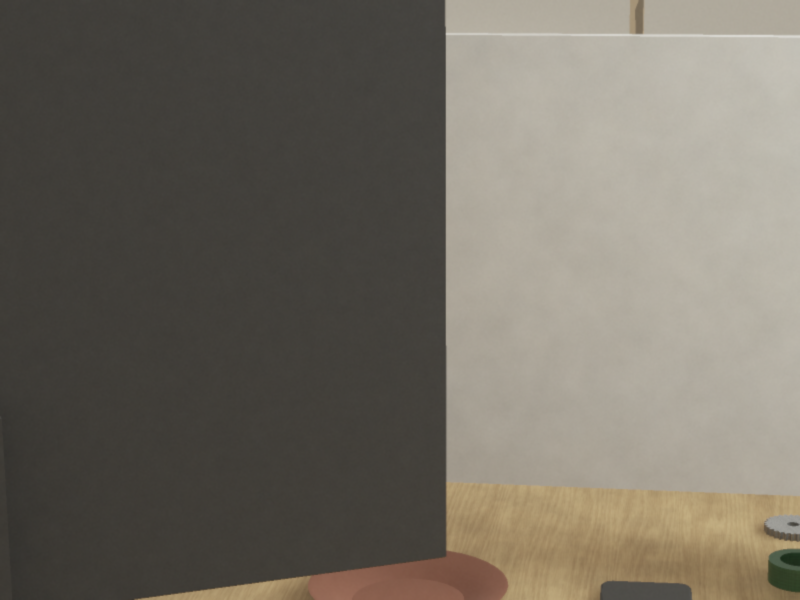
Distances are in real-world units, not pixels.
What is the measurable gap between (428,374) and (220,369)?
13.4cm

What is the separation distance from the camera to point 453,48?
2.041 meters

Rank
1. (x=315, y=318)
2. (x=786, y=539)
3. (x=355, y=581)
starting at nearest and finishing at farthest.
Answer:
(x=315, y=318) → (x=355, y=581) → (x=786, y=539)

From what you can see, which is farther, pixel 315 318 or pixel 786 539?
pixel 786 539

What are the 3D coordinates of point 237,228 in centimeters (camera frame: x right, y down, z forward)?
(-9.7, -4.2, 115.4)

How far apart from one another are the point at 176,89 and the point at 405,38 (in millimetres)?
143

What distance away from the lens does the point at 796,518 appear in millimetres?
1727

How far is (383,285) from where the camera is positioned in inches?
46.97

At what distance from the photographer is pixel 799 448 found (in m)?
2.089

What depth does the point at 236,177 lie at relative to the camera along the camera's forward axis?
3.761 feet

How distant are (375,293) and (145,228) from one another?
0.493 feet

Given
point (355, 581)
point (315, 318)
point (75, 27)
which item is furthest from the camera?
point (355, 581)

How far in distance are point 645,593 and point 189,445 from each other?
0.523 meters

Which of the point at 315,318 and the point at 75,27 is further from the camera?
the point at 315,318

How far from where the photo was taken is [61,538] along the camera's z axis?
3.803 ft

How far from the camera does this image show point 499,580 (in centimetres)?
156.3

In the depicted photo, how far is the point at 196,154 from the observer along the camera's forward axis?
44.70 inches

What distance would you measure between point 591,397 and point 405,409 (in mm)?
916

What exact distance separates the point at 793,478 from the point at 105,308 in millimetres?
1147

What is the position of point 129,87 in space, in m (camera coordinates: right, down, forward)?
(-0.155, -0.122, 1.113)

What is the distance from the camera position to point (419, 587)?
5.195 feet

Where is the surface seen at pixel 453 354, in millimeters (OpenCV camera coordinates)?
(58, 59, 2119)

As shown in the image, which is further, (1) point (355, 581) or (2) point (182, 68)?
(1) point (355, 581)
